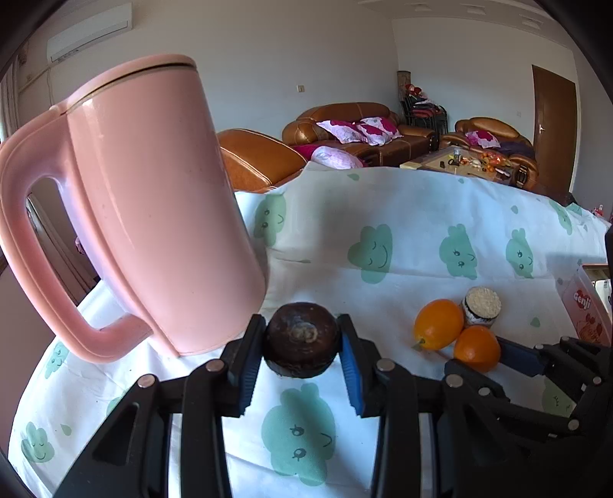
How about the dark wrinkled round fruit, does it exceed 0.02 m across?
yes
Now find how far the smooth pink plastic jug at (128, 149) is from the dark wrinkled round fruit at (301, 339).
0.131 m
